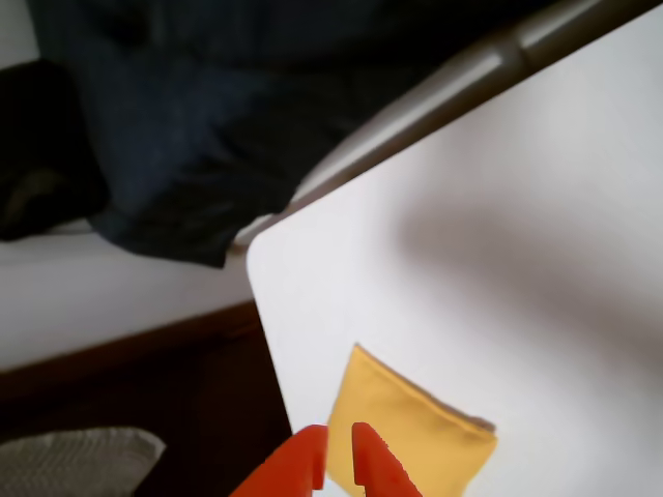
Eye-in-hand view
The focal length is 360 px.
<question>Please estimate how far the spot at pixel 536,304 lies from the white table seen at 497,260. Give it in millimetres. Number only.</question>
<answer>29</answer>
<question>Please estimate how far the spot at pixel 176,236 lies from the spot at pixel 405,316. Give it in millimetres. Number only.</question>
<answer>463</answer>
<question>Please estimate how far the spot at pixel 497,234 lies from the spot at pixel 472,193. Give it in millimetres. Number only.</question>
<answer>26</answer>
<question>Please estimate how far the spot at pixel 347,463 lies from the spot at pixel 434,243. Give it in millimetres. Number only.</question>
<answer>173</answer>
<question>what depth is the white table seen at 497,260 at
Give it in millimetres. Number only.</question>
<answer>195</answer>
